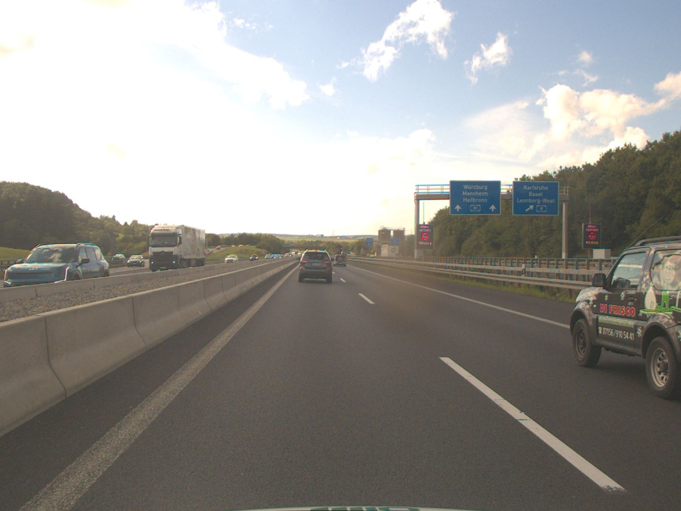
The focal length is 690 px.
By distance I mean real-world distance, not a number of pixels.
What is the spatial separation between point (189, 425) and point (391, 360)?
4472mm

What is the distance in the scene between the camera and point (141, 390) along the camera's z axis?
7.55 meters

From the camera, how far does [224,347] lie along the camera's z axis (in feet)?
36.5

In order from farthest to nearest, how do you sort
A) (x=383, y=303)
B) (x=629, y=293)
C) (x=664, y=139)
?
(x=664, y=139)
(x=383, y=303)
(x=629, y=293)

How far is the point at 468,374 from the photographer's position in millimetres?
9085

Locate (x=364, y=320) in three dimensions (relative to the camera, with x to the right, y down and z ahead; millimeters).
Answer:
(570, 1468, 16483)

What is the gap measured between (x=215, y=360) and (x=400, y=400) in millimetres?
3572

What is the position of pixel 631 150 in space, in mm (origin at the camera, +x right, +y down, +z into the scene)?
(32304, -11067, 76786)

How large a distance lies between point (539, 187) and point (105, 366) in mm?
70637

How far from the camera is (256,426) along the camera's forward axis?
6085mm

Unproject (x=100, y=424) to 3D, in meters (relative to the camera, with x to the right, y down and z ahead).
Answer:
(-2.14, 1.43, 6.08)

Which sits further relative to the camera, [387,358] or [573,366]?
[387,358]

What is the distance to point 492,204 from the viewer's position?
73958 millimetres

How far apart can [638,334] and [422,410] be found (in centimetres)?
324

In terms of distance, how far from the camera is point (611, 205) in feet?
242

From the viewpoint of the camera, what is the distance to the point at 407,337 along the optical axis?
42.1 ft

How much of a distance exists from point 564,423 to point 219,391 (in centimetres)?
361

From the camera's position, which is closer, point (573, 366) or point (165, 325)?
point (573, 366)

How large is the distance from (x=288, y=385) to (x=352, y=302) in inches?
568

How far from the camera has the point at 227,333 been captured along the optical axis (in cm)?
1304

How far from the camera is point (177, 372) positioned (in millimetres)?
8716

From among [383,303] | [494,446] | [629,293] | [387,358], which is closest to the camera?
[494,446]

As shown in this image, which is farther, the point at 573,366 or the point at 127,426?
the point at 573,366
